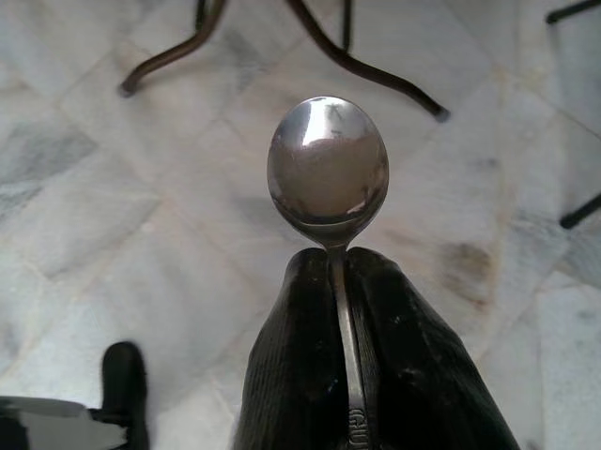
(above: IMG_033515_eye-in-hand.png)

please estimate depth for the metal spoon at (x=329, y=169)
106 mm

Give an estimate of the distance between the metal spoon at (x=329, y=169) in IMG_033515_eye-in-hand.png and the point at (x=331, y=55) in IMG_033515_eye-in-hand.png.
574 mm

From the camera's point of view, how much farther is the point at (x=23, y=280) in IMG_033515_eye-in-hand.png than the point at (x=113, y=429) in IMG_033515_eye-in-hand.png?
161 mm

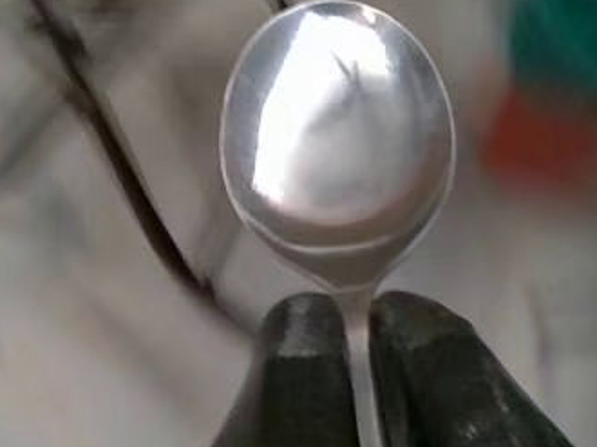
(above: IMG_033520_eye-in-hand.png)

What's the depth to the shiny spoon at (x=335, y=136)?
119 mm

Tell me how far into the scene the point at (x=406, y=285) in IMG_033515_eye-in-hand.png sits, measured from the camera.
75 mm

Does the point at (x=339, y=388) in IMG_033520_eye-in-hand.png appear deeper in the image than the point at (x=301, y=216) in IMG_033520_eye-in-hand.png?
nope

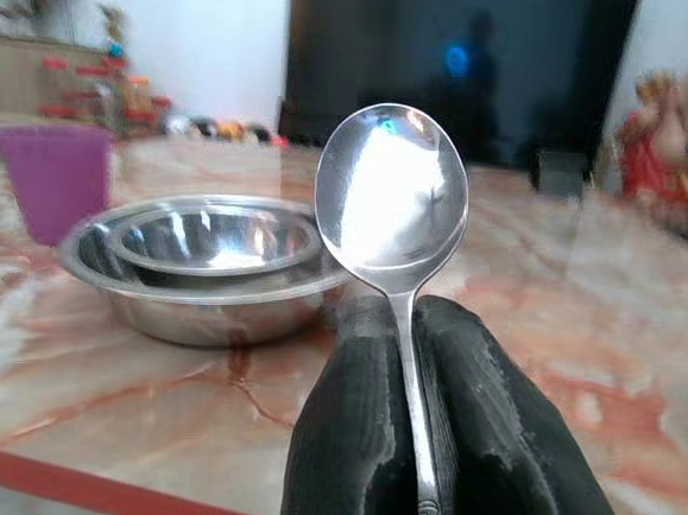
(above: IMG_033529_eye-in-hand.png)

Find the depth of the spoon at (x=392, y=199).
122 mm

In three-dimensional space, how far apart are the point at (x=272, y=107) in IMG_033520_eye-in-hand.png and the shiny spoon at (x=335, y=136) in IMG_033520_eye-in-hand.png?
12 mm

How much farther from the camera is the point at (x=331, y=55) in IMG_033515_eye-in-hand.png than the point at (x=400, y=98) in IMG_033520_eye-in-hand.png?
498 mm

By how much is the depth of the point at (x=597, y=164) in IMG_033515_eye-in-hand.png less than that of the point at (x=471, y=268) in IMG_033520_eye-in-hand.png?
233 mm

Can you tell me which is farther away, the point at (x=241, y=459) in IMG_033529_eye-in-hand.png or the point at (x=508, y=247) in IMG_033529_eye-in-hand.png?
the point at (x=508, y=247) in IMG_033529_eye-in-hand.png

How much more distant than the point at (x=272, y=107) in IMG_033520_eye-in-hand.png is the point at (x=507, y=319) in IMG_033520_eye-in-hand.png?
812 mm

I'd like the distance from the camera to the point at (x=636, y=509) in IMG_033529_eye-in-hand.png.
183 mm

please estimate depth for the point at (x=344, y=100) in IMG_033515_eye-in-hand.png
111 mm

